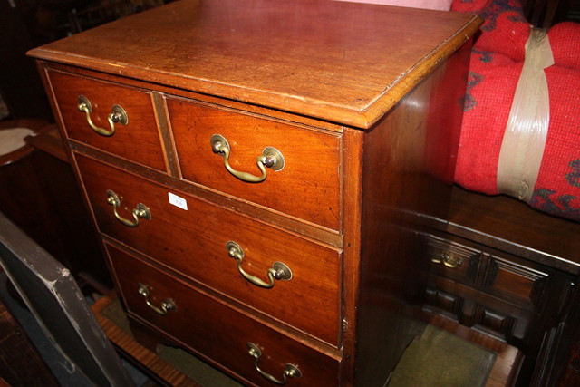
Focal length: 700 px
Give me the depth of pixel (102,216). Use meters. Round it.
1.6 meters

Tell me the distance from the viewpoint to pixel (232,324). Use meters. Round it.
1.4 meters

What distance is the long drawer near (221,249) from the camera at in meters? Round it.
1.3 meters

Estimate depth: pixel (144,142). Use meters. Round it.
1.3 meters

